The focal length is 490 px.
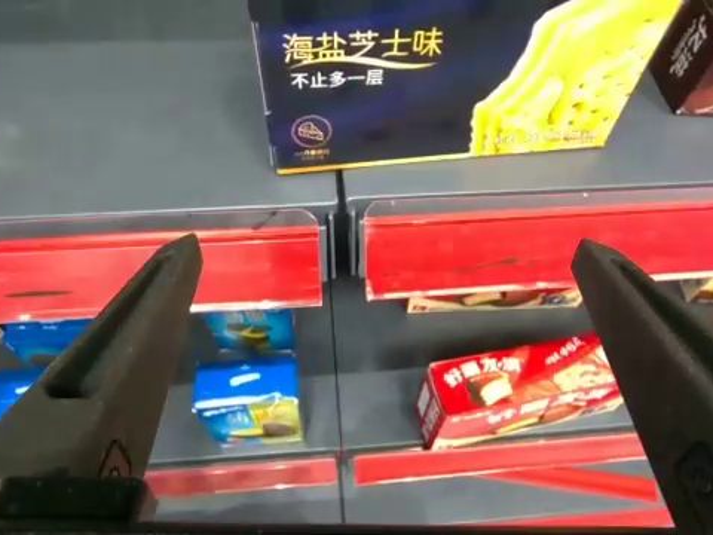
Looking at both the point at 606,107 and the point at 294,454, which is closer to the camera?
the point at 606,107

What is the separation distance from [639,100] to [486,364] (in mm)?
301

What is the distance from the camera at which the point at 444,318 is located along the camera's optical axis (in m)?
0.636

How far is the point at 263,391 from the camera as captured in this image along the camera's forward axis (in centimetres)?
45.9

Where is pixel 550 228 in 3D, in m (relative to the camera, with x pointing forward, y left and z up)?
(0.226, -0.090, 0.018)

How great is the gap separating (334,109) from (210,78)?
103mm

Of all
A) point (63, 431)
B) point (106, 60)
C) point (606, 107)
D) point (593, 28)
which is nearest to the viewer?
point (63, 431)

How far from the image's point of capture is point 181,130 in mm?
246

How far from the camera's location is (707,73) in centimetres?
23.5

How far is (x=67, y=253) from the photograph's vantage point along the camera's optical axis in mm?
214

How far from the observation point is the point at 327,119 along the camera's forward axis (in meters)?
0.208

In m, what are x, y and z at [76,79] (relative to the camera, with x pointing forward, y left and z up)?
(0.266, 0.155, 0.104)

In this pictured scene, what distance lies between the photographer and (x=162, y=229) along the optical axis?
0.729 ft

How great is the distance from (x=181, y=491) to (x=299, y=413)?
19.0cm

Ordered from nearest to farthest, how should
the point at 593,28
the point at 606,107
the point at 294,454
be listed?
the point at 593,28, the point at 606,107, the point at 294,454

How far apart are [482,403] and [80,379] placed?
44.8 centimetres

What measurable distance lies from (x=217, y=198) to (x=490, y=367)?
1.188 ft

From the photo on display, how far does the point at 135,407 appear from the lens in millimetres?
85

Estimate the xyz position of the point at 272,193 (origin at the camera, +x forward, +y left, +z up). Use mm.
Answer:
(224, 39, 34)

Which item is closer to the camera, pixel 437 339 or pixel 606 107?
pixel 606 107

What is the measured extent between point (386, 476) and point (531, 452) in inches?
6.66

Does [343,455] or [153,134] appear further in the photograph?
[343,455]

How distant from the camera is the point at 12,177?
0.227m
